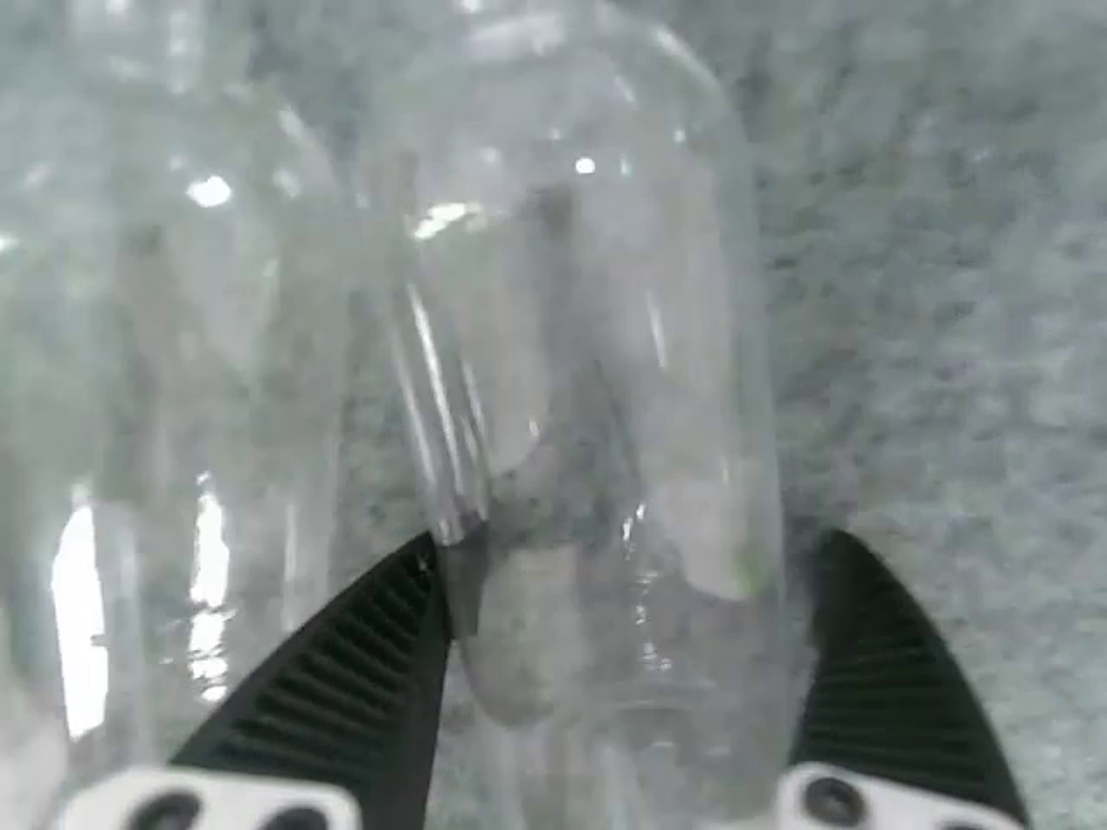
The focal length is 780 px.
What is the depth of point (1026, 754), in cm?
13.2
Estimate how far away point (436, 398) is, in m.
0.11
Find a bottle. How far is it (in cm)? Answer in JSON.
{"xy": [556, 159], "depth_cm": 9.2}
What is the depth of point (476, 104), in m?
0.09
